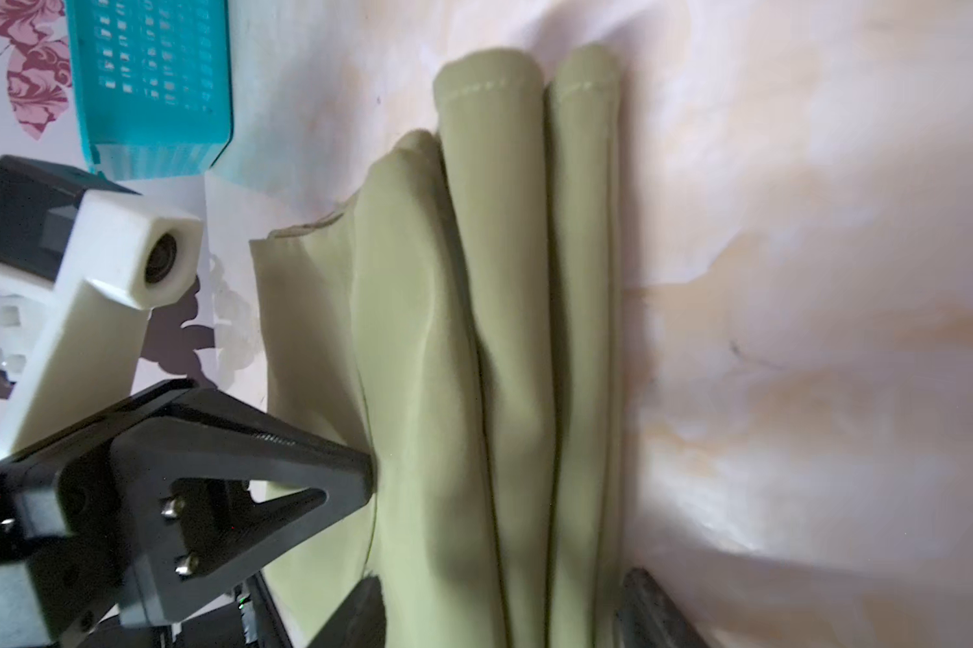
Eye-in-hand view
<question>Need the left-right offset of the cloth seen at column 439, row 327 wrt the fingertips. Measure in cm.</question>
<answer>Left 1.7 centimeters.</answer>
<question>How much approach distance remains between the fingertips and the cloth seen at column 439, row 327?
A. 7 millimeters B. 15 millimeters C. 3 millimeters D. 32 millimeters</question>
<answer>D</answer>
